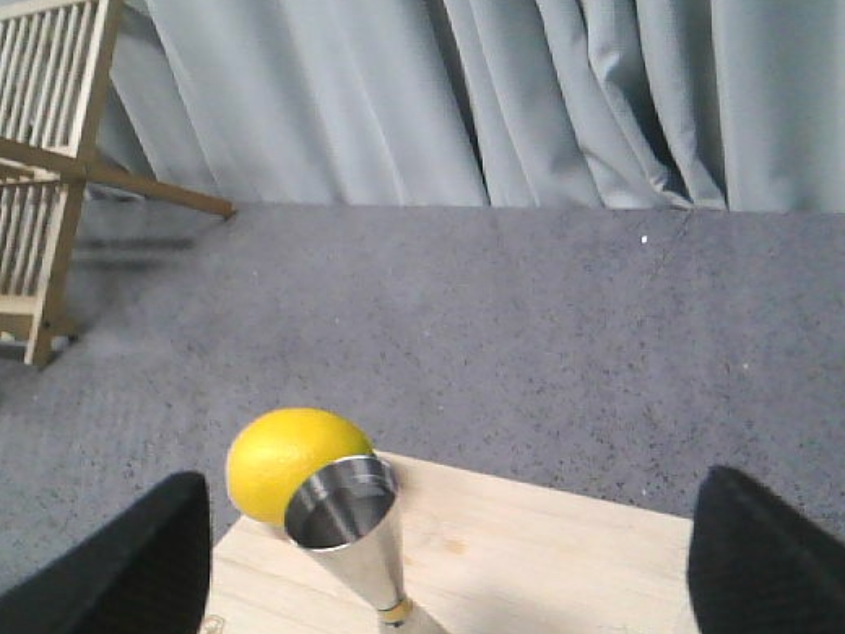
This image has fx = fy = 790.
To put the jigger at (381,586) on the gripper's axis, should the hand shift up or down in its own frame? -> down
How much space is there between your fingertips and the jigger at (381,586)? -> 0.209 m
